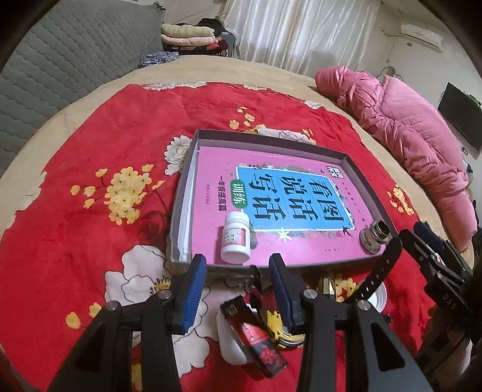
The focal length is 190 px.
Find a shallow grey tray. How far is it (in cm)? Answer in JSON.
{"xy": [271, 139], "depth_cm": 30.1}
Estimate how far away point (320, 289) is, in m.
0.17
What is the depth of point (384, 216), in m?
0.23
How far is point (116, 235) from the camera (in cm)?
17.2
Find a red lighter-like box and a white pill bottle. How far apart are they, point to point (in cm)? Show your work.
Red lighter-like box: at (256, 332), depth ≈ 12.6 cm
White pill bottle: at (236, 238), depth ≈ 16.3 cm
Gap across the image ≈ 7.5 cm
Depth gap = 16.3 − 12.6 = 3.7 cm
Straight-line distance = √(gap across the image² + depth gap²) = √(7.5² + 3.7²) = 8.4 cm
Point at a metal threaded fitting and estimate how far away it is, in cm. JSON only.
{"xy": [375, 238], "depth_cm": 19.9}
